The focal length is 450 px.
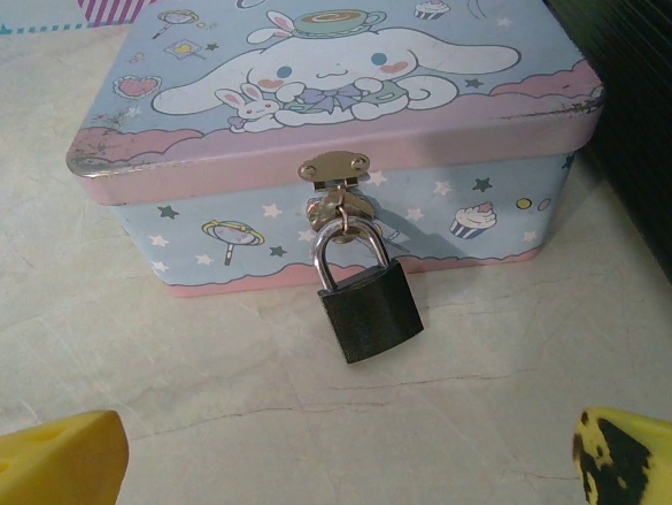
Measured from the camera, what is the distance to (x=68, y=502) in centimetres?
7.5

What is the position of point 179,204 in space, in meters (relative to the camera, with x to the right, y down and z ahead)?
(-0.053, -0.016, 0.155)

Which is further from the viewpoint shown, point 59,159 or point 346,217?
point 59,159

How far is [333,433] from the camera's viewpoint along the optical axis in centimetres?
15.4

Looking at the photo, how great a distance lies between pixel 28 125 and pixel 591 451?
365mm

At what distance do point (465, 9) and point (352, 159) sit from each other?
0.087 meters

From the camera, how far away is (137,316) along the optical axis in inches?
7.71

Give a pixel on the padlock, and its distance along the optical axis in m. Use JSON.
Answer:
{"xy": [369, 301], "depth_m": 0.160}

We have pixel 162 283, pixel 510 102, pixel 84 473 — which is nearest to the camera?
pixel 84 473

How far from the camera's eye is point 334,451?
150 millimetres

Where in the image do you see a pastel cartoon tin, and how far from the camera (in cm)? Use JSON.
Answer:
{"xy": [325, 123], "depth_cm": 14.3}

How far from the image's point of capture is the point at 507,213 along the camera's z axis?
166 mm

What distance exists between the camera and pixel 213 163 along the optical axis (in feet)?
0.465

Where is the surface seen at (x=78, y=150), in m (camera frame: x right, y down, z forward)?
(-0.085, -0.034, 0.150)

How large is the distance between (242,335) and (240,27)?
0.129m

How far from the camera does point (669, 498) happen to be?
66 millimetres

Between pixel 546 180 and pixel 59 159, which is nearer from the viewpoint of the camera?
pixel 546 180

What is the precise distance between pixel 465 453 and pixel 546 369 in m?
0.043

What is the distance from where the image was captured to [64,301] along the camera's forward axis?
0.677ft
